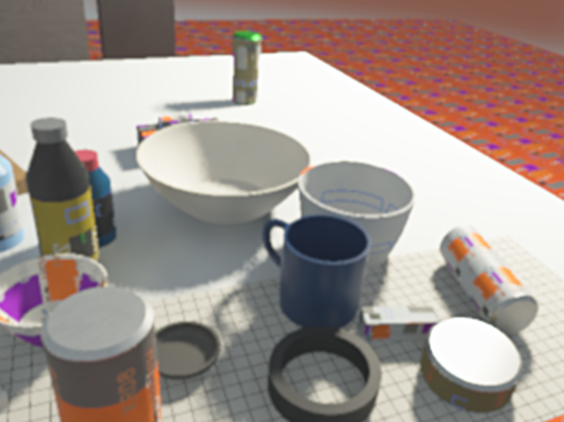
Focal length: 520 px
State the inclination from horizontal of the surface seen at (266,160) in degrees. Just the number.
51

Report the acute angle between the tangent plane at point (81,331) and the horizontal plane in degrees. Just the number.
0

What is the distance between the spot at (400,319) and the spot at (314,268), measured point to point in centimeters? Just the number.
10.1

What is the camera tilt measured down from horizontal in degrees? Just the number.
31

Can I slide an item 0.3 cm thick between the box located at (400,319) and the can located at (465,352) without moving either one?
yep

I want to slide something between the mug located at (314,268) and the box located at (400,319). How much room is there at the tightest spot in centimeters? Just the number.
0.7

